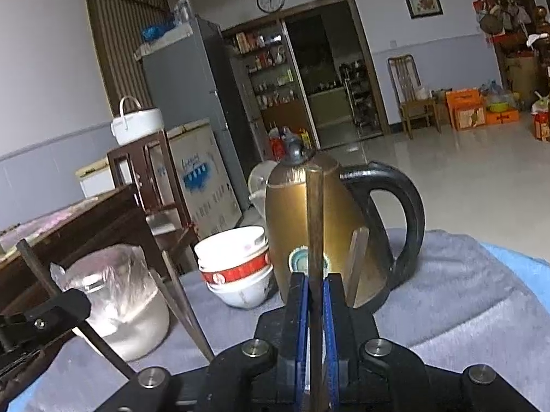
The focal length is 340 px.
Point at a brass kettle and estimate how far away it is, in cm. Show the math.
Pixel: (349, 208)
Endpoints: (265, 215), (423, 236)
Size in pixels = √((423 − 265)² + (236 − 215)²) = 159 px
Physical size ≈ 20.1 cm
Depth = focal length × physical size ÷ size in pixels = 340 × 20.1 ÷ 159 = 43.0 cm
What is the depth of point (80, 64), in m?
1.847
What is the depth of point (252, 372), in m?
0.073
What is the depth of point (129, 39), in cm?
249.8
